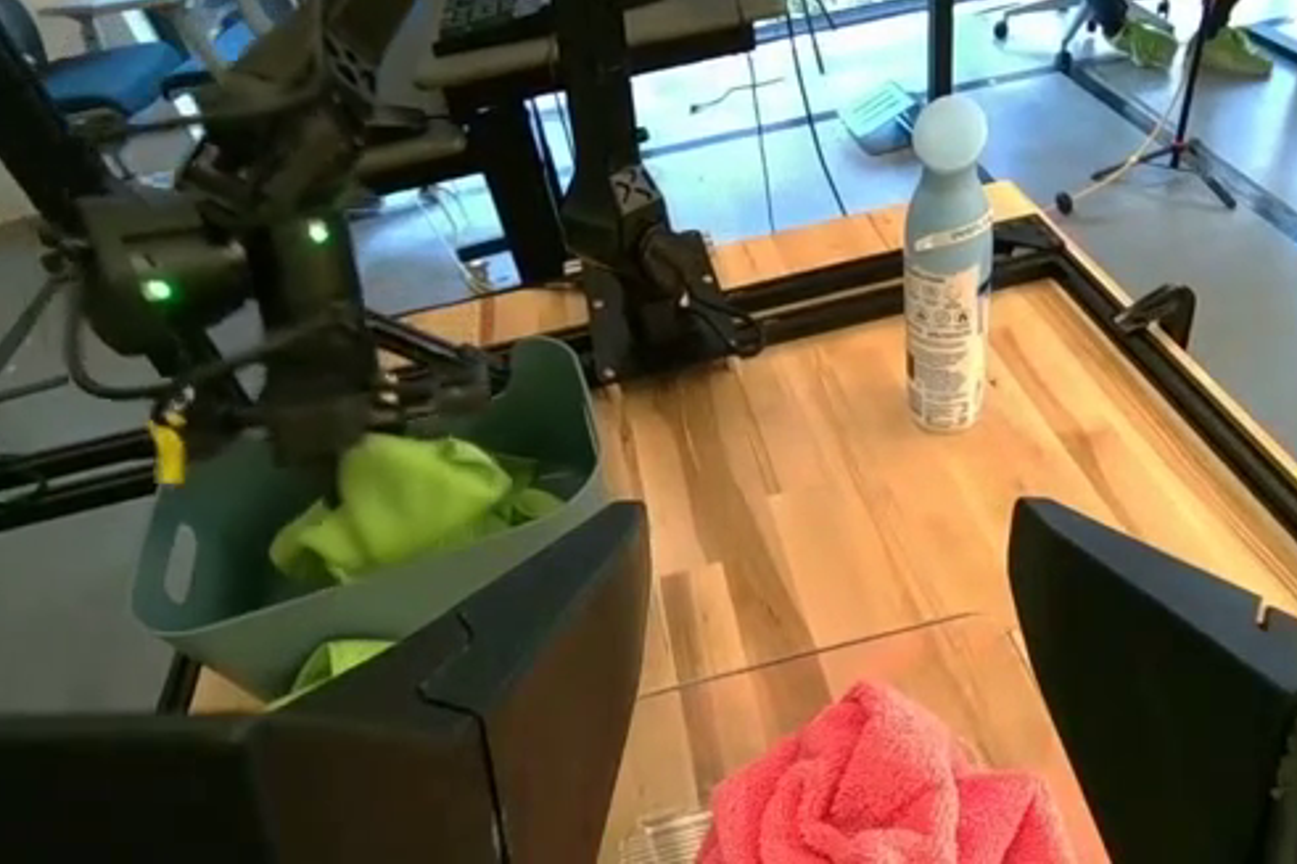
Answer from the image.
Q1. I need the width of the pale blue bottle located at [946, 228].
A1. 56 millimeters.

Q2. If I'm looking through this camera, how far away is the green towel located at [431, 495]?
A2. 513 millimeters.

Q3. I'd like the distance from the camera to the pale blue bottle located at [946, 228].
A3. 551 millimeters.

